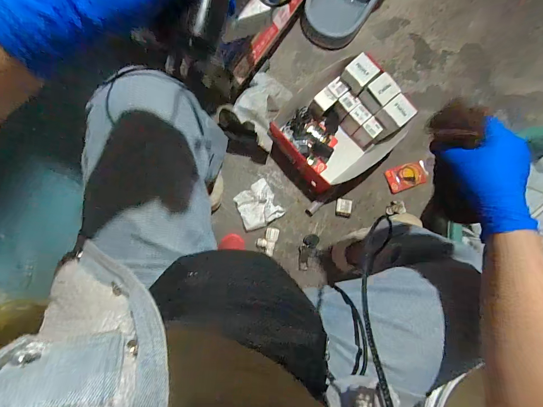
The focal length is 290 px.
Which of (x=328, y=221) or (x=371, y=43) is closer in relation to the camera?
(x=328, y=221)

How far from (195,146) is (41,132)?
2.027 feet

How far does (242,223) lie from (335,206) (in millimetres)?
258

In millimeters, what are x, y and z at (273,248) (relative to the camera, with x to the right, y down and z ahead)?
(6, 118, 765)

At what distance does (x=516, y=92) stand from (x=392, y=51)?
402mm

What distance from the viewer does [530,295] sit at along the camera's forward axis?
263mm

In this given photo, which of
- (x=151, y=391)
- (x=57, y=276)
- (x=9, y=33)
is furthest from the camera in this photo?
(x=57, y=276)

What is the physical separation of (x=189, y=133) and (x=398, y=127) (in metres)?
0.55

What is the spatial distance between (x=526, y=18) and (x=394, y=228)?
2.923 feet

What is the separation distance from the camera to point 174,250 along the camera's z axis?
37.8 cm

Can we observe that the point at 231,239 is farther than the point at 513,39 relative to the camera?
No

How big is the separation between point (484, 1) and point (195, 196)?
113.0 centimetres

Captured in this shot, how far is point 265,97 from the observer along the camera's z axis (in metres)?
0.72

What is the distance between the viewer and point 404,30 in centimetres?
90.0

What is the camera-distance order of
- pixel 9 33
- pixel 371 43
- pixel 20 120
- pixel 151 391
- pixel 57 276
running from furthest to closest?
pixel 371 43 > pixel 20 120 > pixel 57 276 > pixel 151 391 > pixel 9 33

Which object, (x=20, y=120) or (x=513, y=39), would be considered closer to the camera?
(x=20, y=120)

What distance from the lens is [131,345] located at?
0.653ft

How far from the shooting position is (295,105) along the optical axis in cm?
77.3

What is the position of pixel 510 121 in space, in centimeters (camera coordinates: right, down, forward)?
(74.5, -25.6, 90.7)

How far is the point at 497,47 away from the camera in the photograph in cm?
89.1

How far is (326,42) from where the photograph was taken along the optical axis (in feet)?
2.87

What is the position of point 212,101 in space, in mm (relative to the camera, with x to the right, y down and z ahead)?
(-156, -272, 775)

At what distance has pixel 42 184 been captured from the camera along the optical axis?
78.3cm
